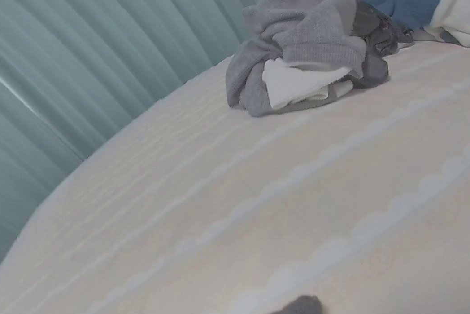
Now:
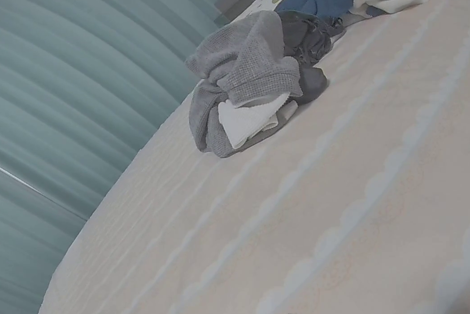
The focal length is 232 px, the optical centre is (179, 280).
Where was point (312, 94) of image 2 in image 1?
[370, 82]
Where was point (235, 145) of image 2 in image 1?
[274, 105]
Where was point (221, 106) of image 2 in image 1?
[269, 63]
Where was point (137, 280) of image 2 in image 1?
[124, 224]
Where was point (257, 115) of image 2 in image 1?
[308, 80]
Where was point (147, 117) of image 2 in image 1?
[176, 69]
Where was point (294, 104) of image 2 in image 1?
[349, 85]
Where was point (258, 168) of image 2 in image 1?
[296, 133]
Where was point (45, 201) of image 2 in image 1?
[46, 131]
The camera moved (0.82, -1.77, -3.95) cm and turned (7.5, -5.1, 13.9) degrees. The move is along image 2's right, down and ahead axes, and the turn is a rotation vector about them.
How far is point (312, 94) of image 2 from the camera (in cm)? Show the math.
Match in image 1: (370, 82)
Lens distortion: too large to triangulate
Estimated depth ≈ 21.0 cm
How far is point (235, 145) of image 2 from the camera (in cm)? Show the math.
Match in image 1: (274, 105)
Lens distortion: too large to triangulate
Estimated depth ≈ 27.1 cm
